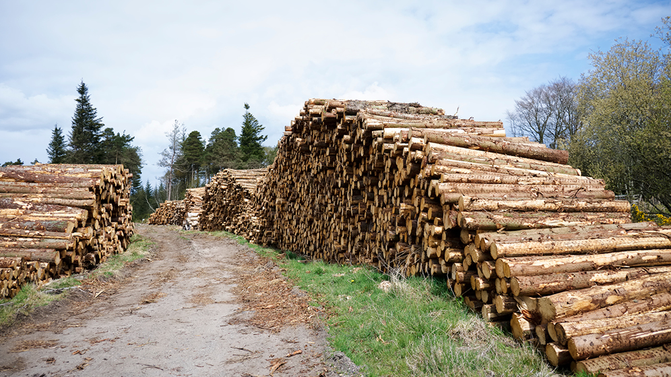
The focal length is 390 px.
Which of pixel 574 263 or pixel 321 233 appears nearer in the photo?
pixel 574 263

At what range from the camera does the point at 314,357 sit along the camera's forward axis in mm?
4383

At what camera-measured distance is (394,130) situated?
7281 mm

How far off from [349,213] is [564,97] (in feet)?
104

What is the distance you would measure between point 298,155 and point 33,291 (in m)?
8.04

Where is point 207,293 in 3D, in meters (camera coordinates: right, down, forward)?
(-2.70, 2.21, 8.21)

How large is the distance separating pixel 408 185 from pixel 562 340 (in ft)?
11.6

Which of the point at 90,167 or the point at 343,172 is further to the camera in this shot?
the point at 90,167

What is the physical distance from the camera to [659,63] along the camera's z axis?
18.6 metres

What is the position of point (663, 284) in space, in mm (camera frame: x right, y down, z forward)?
(3415, 998, 4055)

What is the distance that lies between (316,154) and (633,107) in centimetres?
1571

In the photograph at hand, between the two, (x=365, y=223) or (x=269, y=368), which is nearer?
(x=269, y=368)

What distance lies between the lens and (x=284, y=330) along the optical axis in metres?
5.40

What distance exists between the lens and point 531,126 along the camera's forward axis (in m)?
35.5

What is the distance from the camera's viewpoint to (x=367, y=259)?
27.9 feet

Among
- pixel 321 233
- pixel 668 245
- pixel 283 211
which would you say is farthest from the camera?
pixel 283 211

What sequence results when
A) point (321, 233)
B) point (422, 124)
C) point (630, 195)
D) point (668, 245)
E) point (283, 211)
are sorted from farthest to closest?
1. point (630, 195)
2. point (283, 211)
3. point (321, 233)
4. point (422, 124)
5. point (668, 245)

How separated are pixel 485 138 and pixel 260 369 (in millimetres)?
5282

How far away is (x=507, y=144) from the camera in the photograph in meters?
6.97

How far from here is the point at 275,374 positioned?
4.03m

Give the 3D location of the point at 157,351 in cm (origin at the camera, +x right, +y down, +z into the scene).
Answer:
(-217, 199, 475)

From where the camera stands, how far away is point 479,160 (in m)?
6.23

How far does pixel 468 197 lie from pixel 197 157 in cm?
5451
